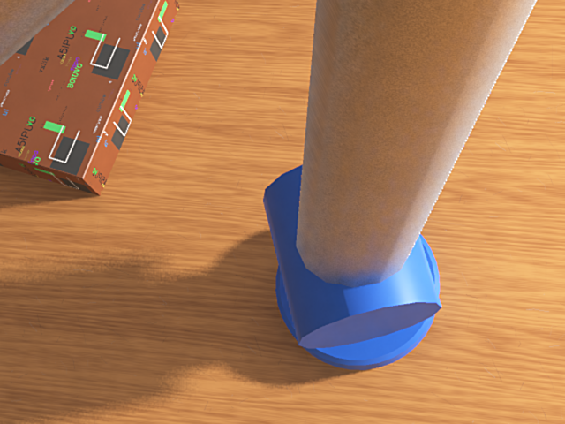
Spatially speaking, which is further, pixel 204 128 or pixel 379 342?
pixel 204 128

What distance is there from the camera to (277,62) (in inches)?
33.49

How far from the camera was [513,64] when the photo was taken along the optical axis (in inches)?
32.12

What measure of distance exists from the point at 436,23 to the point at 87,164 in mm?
559

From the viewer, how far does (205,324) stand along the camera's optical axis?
0.78 m

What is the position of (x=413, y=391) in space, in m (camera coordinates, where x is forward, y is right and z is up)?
(0.735, 0.112, -0.153)

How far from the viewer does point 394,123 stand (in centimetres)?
35.1

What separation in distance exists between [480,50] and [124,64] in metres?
0.57

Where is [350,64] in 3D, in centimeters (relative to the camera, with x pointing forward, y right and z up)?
(32.7, 2.6, 5.6)

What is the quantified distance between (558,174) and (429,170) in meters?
0.42

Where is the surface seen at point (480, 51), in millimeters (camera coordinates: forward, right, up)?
(301, 69, 56)

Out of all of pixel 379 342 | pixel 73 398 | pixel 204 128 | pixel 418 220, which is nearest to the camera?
pixel 418 220

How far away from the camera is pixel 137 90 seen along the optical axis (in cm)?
84.4

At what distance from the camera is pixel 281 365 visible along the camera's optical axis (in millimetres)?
757

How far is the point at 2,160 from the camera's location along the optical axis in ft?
2.72

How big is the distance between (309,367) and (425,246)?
146 millimetres

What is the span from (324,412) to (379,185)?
0.38 metres

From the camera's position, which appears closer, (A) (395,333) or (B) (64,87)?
(A) (395,333)

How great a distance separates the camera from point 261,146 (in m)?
0.82

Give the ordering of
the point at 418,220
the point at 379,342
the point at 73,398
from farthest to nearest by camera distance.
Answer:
1. the point at 73,398
2. the point at 379,342
3. the point at 418,220

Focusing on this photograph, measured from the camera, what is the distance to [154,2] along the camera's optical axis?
2.738 feet

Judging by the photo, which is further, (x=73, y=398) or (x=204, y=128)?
(x=204, y=128)

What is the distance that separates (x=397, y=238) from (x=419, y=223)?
15 mm
